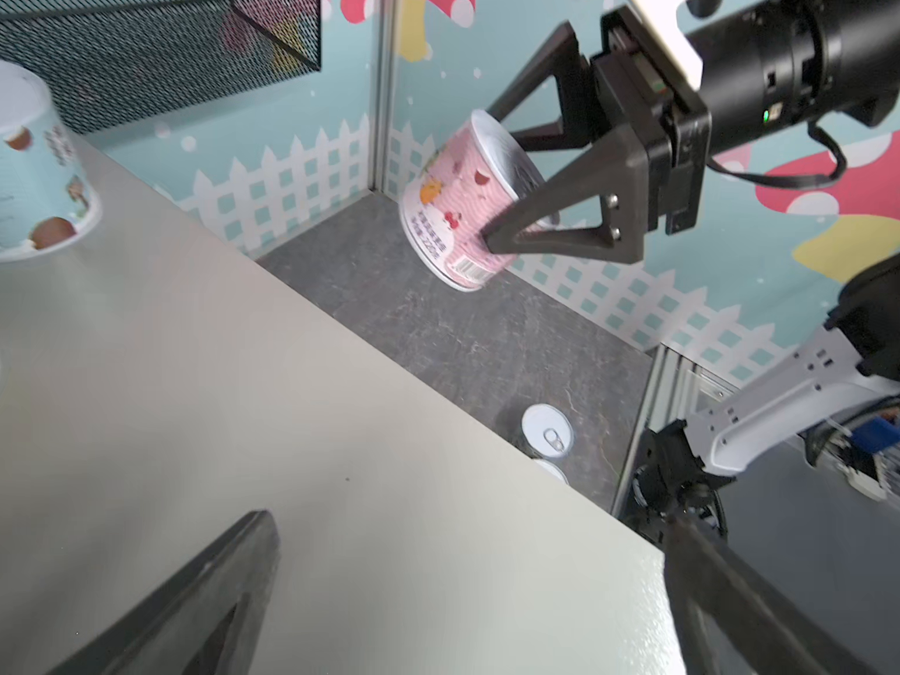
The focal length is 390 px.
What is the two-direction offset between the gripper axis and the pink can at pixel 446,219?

0.008 m to the left, 0.036 m up

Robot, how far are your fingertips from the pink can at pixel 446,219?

0.151 m

